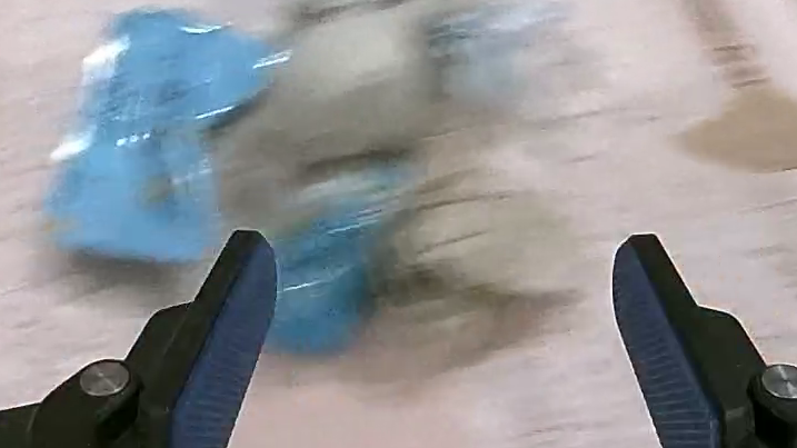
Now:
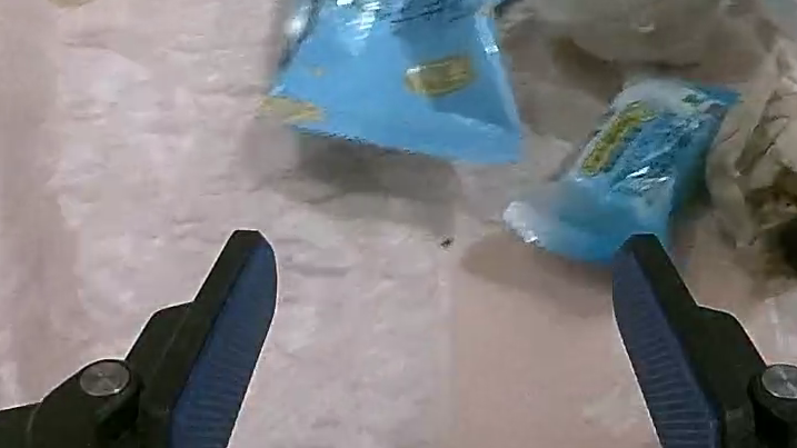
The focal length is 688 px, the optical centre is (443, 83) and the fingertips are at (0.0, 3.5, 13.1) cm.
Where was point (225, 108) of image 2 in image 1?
[27, 221]
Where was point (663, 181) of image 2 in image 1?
[337, 275]
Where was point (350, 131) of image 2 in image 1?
[97, 239]
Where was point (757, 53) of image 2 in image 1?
[456, 137]
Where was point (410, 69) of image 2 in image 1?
[144, 184]
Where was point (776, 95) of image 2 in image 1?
[430, 185]
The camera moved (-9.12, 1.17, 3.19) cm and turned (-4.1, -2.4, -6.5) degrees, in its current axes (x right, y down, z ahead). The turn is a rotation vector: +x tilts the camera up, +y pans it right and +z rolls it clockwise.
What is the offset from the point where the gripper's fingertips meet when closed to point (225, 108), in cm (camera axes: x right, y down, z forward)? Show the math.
In image 1: (27, 221)
Lens distortion: too large to triangulate
Depth by eye ≈ 21.2 cm
Right of the camera ≈ -7.0 cm
Down from the camera ≈ 0.8 cm
From the fingertips = (right, down, depth) - fingertips = (-7.0, 0.8, 21.2) - (0.0, 3.5, 13.1) = (-7.0, -2.7, 8.1) cm
If I closed now, would that point be between the fingertips? no
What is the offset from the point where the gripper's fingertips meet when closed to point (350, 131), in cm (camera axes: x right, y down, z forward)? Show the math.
In image 1: (97, 239)
Lens distortion: too large to triangulate
Depth by eye ≈ 19.1 cm
Right of the camera = (x - centre x) * depth / focal length = (350 - 443) * 19.1 / 688 = -2.6 cm
Down from the camera = (y - centre y) * depth / focal length = (131 - 83) * 19.1 / 688 = 1.3 cm
From the fingertips = (right, down, depth) - fingertips = (-2.6, 1.3, 19.1) - (0.0, 3.5, 13.1) = (-2.6, -2.2, 6.0) cm
If I closed now, would that point be between the fingertips? no
